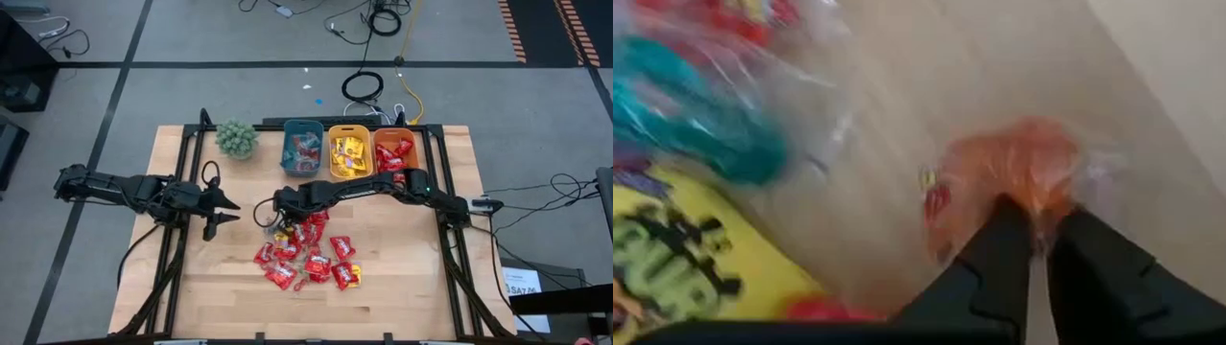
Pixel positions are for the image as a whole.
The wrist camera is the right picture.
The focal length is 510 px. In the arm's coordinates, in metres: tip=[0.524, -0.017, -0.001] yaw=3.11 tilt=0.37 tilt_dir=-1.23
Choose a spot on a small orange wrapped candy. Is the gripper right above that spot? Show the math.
Small orange wrapped candy: at (1010, 168)
Going straight down, the gripper lands at: (1038, 209)
Offset right in the image: about -0.005 m
Offset up in the image: about 0.010 m
Image right, in the arm's axes = (cos(yaw), sin(yaw)) = (cos(3.11), sin(3.11)) = (-1.000, 0.032)
Image up, in the arm's axes = (-sin(yaw), cos(yaw)) = (-0.032, -1.000)
Move = offset right * image right + offset up * image up = -0.005 * (-1.000, 0.032) + 0.010 * (-0.032, -1.000) = (0.005, -0.010) m
New position = tip + move = (0.524, -0.017) + (0.005, -0.010) = (0.529, -0.027) m
Length of the move = sqrt(0.005^2 + (-0.010)^2) = 0.011 m
Lined up (within 0.02 m)? 0.011 < 0.02, so yes
